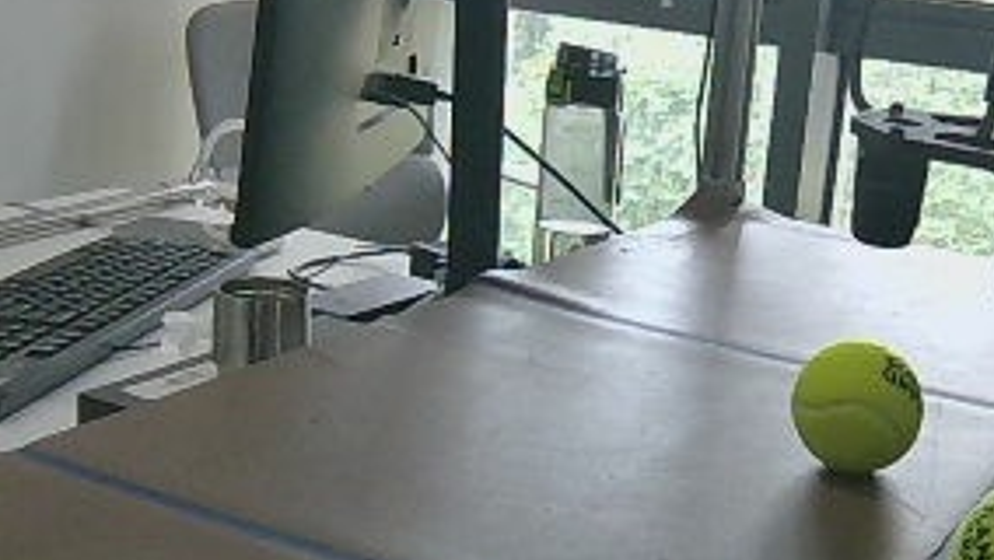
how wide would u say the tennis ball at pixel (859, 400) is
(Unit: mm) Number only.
66
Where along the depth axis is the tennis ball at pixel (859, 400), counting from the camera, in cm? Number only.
80.2
